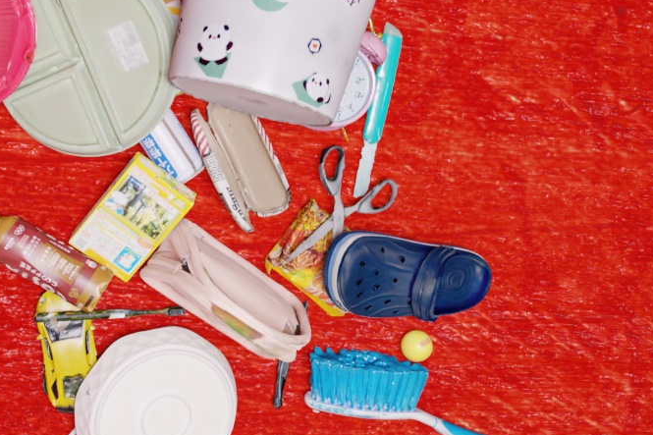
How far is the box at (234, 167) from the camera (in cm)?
107.0
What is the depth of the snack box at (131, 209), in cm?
106.1
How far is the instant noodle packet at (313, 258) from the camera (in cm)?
112.5
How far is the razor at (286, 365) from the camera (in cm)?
114.0
